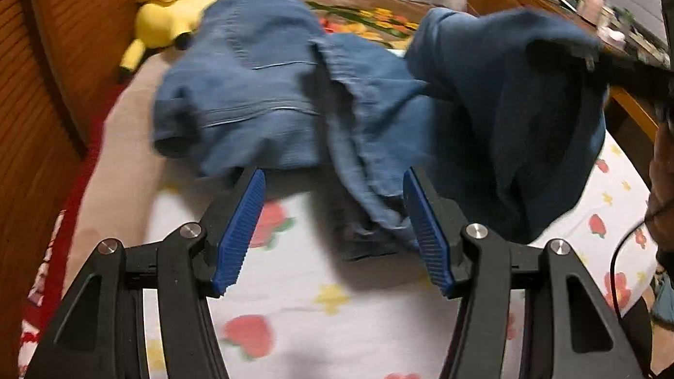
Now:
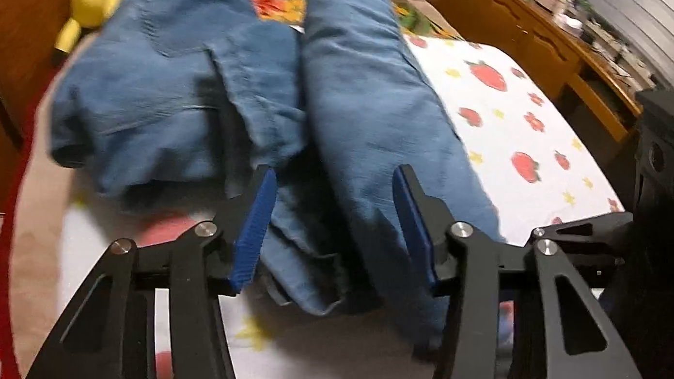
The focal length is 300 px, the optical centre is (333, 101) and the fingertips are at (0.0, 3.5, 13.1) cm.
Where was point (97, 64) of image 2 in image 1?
[194, 73]
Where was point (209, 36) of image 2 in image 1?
[290, 54]
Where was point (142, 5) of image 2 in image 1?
[227, 25]
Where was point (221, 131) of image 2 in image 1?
[317, 125]
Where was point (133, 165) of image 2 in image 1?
[235, 153]
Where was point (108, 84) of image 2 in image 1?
[211, 87]
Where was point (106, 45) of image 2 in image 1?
[199, 58]
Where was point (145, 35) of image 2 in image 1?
[233, 51]
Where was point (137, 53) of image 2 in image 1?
[228, 65]
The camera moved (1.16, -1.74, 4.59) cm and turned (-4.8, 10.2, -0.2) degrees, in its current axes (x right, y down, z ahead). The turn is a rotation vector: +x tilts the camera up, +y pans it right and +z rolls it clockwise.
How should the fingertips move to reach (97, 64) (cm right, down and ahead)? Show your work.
In image 1: (194, 73)
Lens distortion: too large to triangulate
Depth ≈ 15.9 cm
Right of the camera ≈ -16.4 cm
Down from the camera ≈ -2.5 cm
From the fingertips = (right, down, depth) − fingertips = (-16.4, -2.5, 15.9) − (0.0, 3.5, 13.1) = (-16.4, -6.0, 2.8) cm
Would the fingertips close on that exact spot? no
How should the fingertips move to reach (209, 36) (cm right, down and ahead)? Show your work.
In image 1: (290, 54)
Lens distortion: too large to triangulate
Depth ≈ 25.2 cm
Right of the camera ≈ -11.3 cm
Down from the camera ≈ -5.9 cm
From the fingertips = (right, down, depth) − fingertips = (-11.3, -5.9, 25.2) − (0.0, 3.5, 13.1) = (-11.3, -9.4, 12.1) cm
Would the fingertips close on that exact spot? no
